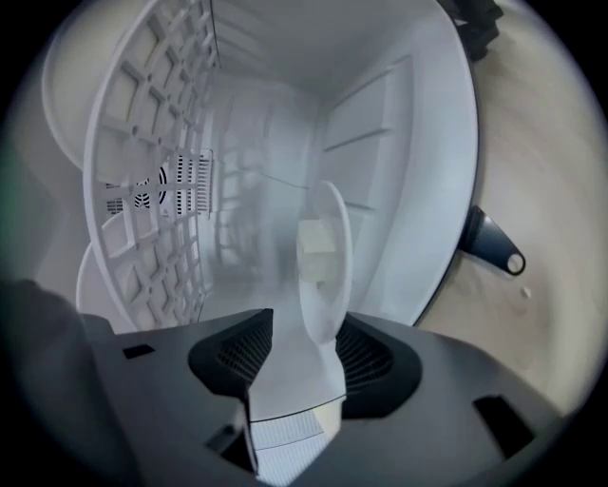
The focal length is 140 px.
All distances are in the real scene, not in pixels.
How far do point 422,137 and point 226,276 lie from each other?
297 millimetres

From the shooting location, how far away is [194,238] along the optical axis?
0.172 metres

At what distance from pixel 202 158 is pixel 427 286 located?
0.273 m

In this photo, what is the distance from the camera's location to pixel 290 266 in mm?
260

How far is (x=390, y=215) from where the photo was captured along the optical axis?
0.288 feet

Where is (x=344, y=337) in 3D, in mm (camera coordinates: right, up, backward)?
(25, -58, -77)

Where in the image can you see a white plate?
(343,245)

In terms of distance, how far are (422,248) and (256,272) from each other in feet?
0.789

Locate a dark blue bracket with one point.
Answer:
[493, 242]

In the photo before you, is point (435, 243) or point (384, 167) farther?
point (384, 167)

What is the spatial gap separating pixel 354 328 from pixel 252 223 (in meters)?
0.200

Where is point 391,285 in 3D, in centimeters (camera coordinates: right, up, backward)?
(6.0, -2.9, -8.6)

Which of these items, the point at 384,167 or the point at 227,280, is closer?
the point at 384,167

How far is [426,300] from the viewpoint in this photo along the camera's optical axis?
6.8cm

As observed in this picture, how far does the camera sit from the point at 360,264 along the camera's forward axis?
0.374 ft

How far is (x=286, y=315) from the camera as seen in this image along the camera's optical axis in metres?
0.205

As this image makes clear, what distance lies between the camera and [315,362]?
14.2 centimetres

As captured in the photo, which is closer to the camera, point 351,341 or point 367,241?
point 351,341

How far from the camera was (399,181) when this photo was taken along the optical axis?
0.080 meters
